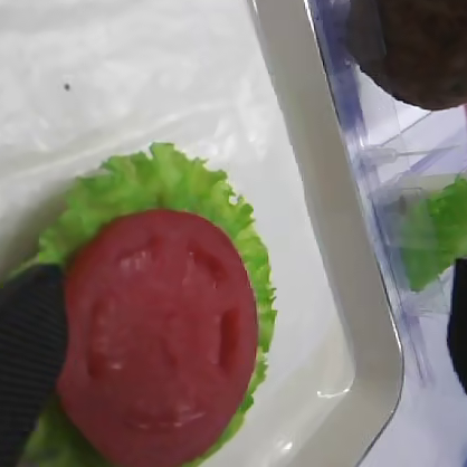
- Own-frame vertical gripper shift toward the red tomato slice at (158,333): Down
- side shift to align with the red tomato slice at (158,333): 3.2 centimetres left
